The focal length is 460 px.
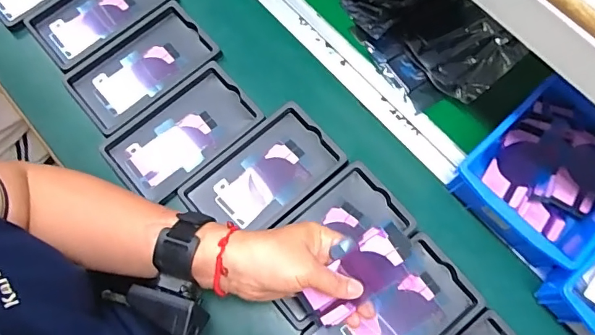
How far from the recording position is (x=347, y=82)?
54.2 centimetres

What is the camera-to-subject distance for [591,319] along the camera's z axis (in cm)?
39.9

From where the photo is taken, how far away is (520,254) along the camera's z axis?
1.539ft

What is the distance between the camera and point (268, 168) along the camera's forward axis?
0.49 metres

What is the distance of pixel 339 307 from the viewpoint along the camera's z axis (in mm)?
398

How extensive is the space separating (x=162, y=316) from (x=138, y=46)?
31.7 cm

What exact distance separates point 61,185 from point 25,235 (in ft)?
0.26

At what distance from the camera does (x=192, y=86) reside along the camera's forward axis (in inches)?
20.45

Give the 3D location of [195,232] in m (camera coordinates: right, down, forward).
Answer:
(-0.085, 0.054, 0.379)

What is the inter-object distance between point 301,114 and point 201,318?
238 mm

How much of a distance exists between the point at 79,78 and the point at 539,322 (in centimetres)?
54.2

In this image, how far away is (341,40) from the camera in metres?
0.55

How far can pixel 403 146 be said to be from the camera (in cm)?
52.2

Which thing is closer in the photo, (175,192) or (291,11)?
(175,192)

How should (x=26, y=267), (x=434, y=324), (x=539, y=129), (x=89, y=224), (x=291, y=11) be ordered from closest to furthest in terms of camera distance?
(x=26, y=267)
(x=89, y=224)
(x=434, y=324)
(x=539, y=129)
(x=291, y=11)

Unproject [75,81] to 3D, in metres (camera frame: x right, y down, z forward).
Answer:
(-0.249, -0.097, 0.510)

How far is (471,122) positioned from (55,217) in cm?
42.7

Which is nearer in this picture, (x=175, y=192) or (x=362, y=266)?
(x=362, y=266)

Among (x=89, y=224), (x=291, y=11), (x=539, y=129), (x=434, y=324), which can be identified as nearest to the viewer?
(x=89, y=224)

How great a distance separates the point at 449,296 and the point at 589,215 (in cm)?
16.0

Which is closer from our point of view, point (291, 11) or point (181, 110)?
point (181, 110)

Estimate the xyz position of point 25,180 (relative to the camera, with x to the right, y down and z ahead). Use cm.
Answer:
(-23.8, 1.1, 39.4)

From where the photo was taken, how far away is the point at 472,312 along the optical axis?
0.45m
